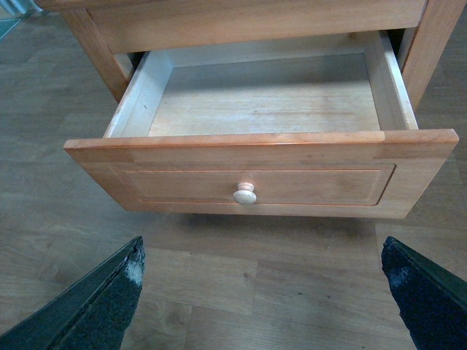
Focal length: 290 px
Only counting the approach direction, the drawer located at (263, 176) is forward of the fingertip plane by 18.1 cm.
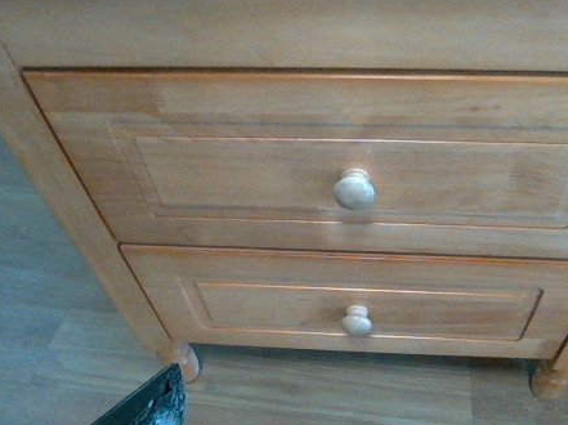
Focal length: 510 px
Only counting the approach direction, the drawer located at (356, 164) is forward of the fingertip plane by 23.1 cm.
